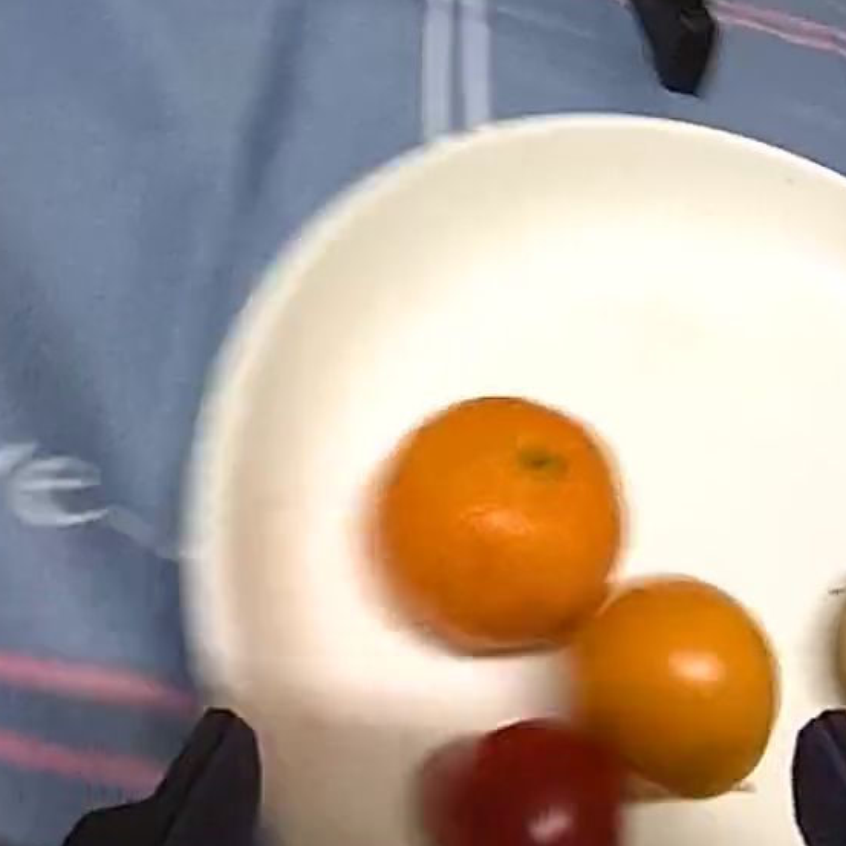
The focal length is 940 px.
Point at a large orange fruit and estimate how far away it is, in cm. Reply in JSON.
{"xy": [501, 510], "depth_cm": 15.2}
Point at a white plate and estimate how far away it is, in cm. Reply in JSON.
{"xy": [790, 364], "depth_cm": 24.4}
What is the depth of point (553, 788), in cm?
13.9
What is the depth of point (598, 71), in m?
0.319
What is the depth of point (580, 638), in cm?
16.5
